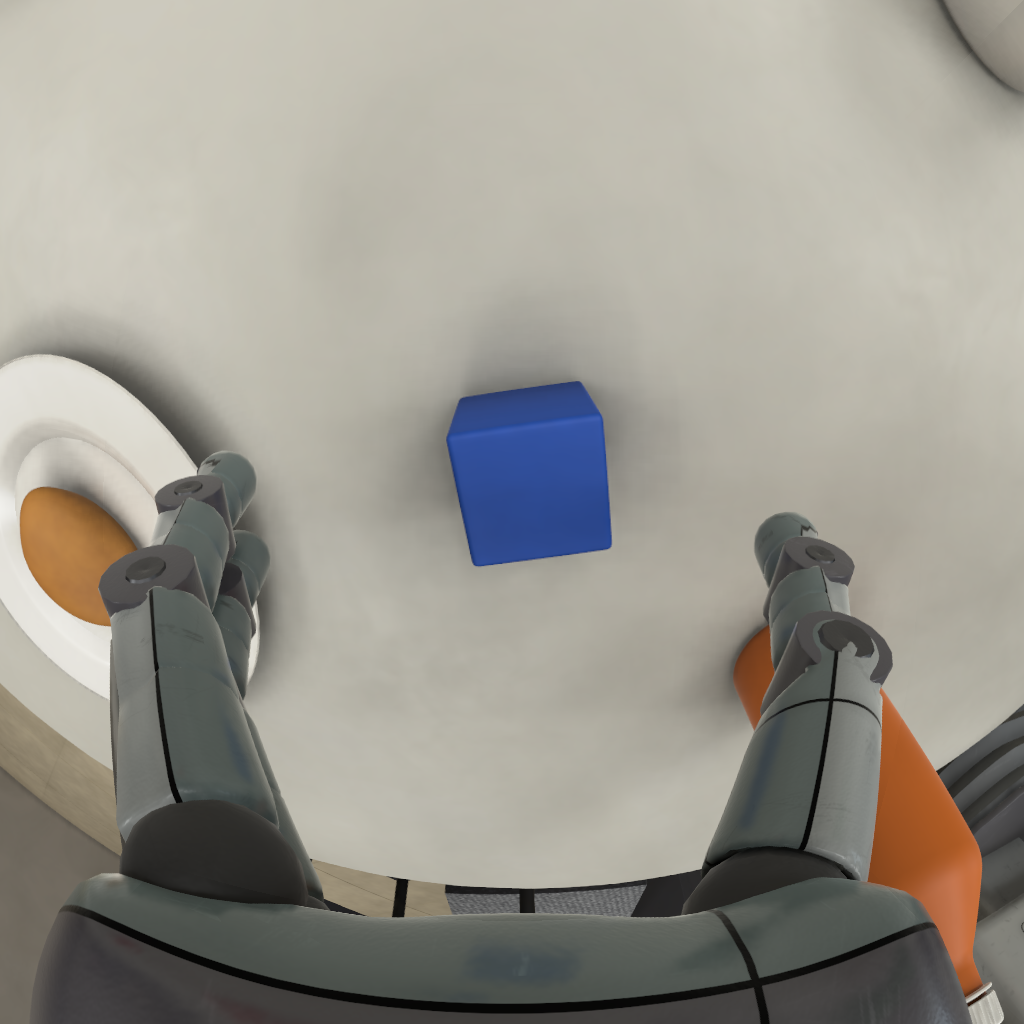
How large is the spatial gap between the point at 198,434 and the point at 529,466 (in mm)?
145

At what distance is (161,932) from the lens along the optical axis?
2.1cm

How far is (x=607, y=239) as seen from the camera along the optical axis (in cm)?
16.3

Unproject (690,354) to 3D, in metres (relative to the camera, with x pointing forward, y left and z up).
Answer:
(0.181, -0.067, 0.059)

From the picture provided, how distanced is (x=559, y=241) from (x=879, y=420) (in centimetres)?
16.0

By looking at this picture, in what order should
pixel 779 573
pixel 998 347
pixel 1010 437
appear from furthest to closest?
pixel 1010 437, pixel 998 347, pixel 779 573

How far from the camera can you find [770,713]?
6.9cm

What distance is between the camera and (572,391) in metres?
0.172

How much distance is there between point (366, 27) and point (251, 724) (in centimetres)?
21.4

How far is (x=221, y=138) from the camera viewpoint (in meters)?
0.138

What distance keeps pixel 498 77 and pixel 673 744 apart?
340 millimetres

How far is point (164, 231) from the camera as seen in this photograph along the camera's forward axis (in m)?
0.153

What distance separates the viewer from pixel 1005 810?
0.891 ft

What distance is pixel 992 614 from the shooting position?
0.251 m

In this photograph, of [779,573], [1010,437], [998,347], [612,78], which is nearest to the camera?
[779,573]

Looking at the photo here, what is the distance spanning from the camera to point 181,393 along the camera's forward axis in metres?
0.184

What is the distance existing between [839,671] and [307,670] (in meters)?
0.250

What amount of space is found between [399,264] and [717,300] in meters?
0.116

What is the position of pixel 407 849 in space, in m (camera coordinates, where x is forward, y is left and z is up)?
(0.344, 0.082, -0.265)

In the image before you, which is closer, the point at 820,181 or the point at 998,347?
the point at 820,181

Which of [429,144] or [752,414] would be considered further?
[752,414]

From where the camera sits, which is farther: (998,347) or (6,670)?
(6,670)

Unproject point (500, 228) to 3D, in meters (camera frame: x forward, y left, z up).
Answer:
(0.161, 0.004, 0.097)
